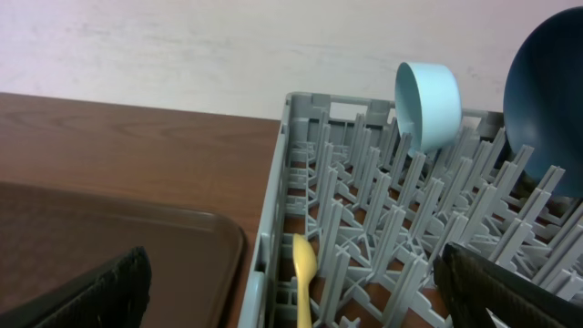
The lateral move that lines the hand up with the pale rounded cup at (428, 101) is 14.7 centimetres right.
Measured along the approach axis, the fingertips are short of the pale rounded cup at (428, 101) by 24.0 centimetres.
